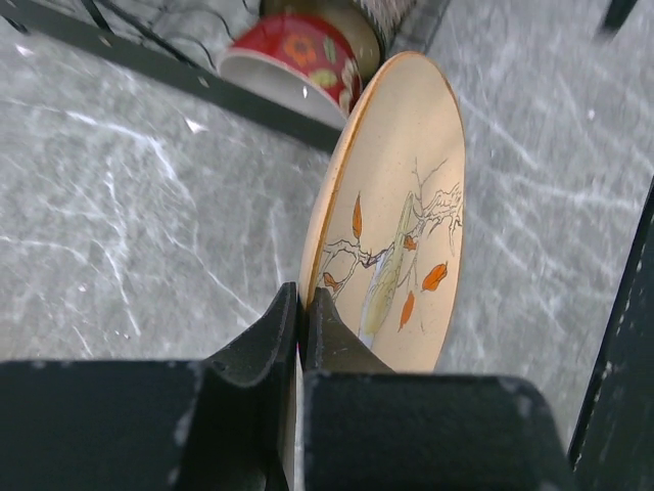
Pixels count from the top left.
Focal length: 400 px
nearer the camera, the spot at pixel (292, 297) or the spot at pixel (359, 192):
the spot at pixel (292, 297)
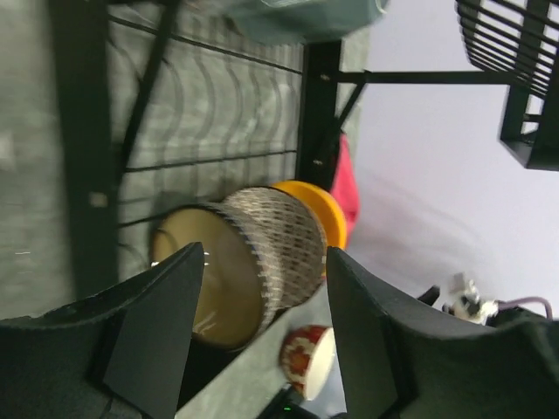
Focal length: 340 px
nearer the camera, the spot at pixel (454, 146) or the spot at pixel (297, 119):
the spot at pixel (297, 119)
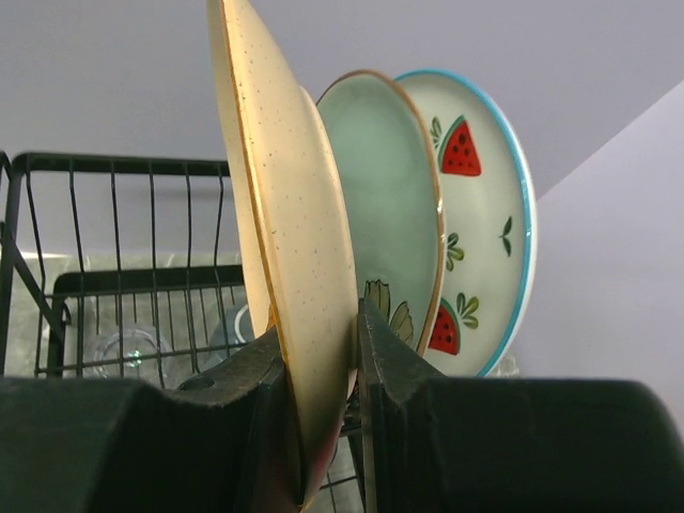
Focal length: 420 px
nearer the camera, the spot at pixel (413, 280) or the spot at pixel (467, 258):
the spot at pixel (413, 280)
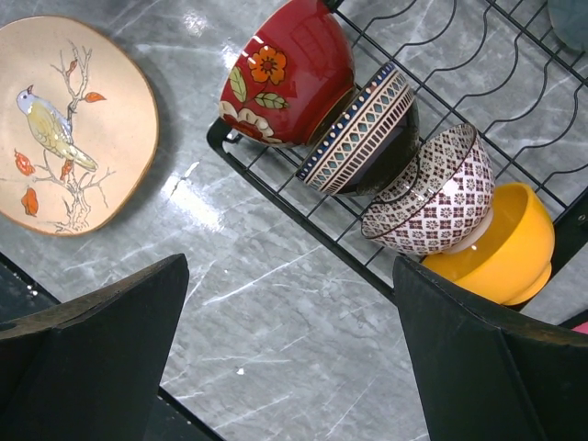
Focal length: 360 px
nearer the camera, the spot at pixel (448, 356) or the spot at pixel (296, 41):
the spot at pixel (448, 356)
